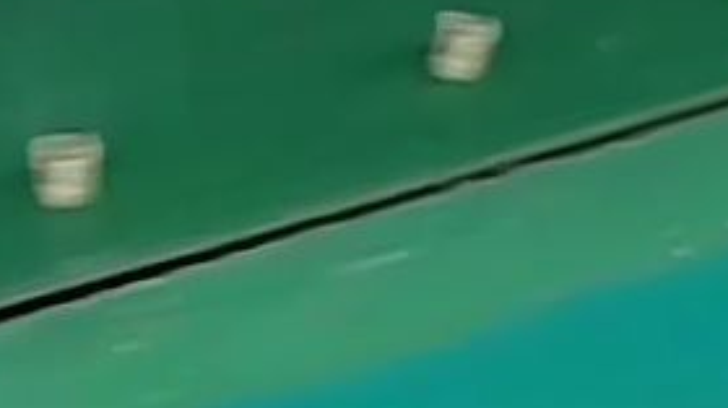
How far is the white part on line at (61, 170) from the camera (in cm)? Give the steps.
Endpoints: (27, 161), (104, 161)
Real span ≈ 2.4 cm
Span in pixels = 104 - 27 = 77 px
Focal length ≈ 1470 px
Depth = focal length × real span / span in pixels = 1470 × 2.4 / 77 = 45.8 cm
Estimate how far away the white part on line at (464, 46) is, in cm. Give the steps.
Endpoints: (428, 46), (498, 46)
Real span ≈ 2.4 cm
Span in pixels = 498 - 428 = 70 px
Depth = focal length × real span / span in pixels = 1470 × 2.4 / 70 = 50.4 cm
